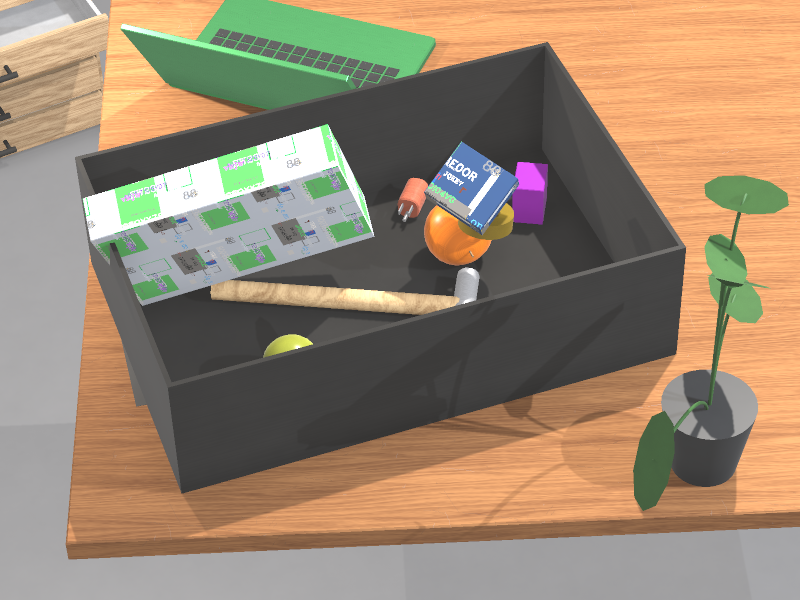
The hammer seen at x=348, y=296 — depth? approximately 2.70 metres
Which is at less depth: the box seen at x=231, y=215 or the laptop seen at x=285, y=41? the box
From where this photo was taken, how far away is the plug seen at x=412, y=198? approximately 2.81 metres
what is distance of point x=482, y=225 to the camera approximately 2.63 metres
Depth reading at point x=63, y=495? approximately 3.67 metres
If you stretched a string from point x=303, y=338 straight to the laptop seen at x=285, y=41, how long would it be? approximately 0.62 metres
